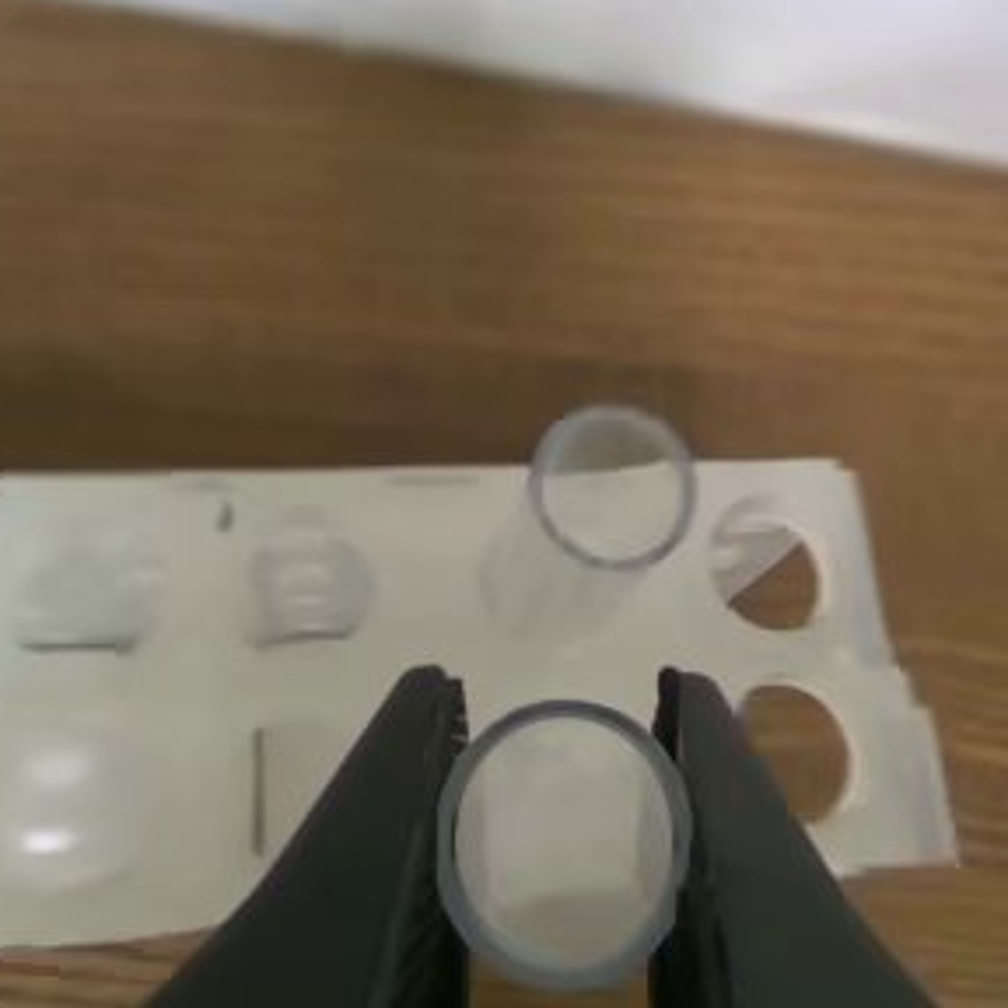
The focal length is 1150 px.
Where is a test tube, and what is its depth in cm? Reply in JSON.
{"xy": [600, 519], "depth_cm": 14.4}
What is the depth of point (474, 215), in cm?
27.8
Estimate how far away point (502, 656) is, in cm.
14.8
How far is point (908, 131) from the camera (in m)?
0.308
